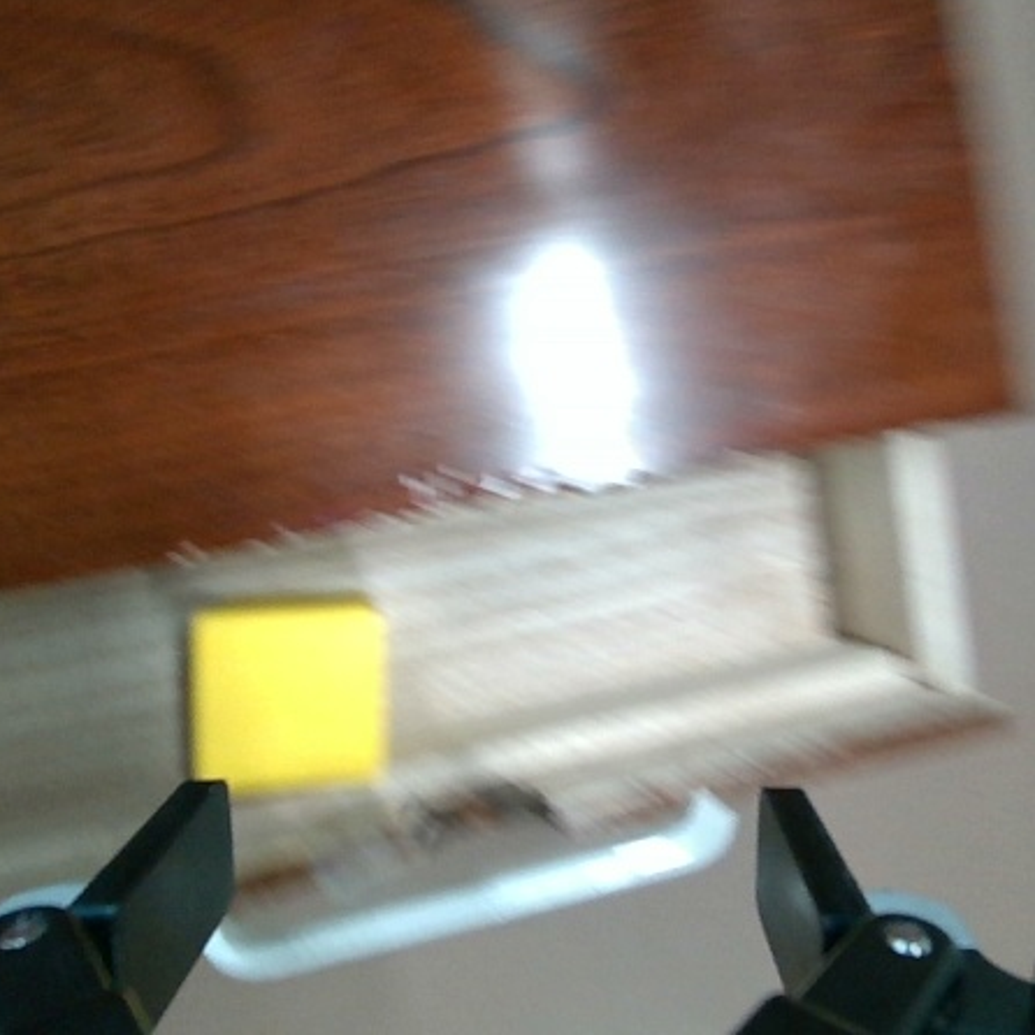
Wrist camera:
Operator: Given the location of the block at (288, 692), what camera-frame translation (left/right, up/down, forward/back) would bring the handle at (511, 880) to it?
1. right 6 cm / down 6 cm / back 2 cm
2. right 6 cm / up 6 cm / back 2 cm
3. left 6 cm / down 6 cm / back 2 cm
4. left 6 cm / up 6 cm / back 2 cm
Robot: 4. left 6 cm / up 6 cm / back 2 cm
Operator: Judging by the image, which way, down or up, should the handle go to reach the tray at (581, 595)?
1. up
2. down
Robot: 1. up
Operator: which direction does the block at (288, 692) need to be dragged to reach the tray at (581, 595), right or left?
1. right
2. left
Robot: 1. right
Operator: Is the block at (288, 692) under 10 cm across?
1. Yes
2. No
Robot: 1. Yes
